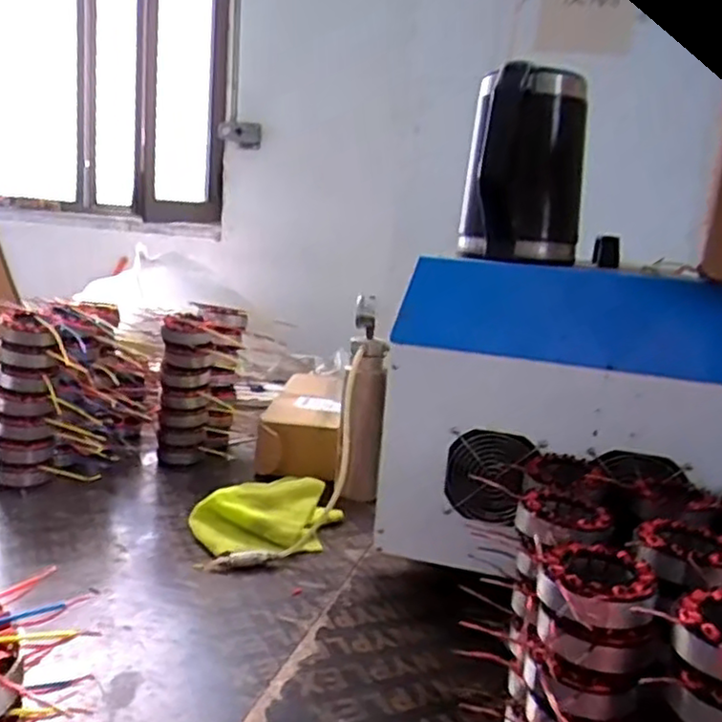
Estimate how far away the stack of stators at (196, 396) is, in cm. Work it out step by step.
Endpoints: (199, 304), (193, 464)
Real size ≈ 29.1 cm
Size in pixels = √((199 − 193)² + (464 − 304)²) = 160 px
Focal length ≈ 700 px
Distance from the camera = focal length × real size ÷ size in pixels = 700 × 29.1 ÷ 160 = 127.3 cm
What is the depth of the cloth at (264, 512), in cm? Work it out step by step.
Endpoints: (188, 522), (324, 511)
Real size ≈ 20.2 cm
Size in pixels = √((324 − 188)² + (522 − 511)²) = 136 px
Distance from the camera = focal length × real size ÷ size in pixels = 700 × 20.2 ÷ 136 = 104.0 cm
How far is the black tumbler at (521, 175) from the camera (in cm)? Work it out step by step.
Endpoints: (532, 62), (511, 261)
Real size ≈ 24.2 cm
Size in pixels = √((532 − 511)² + (261 − 62)²) = 200 px
Distance from the camera = focal length × real size ÷ size in pixels = 700 × 24.2 ÷ 200 = 84.7 cm
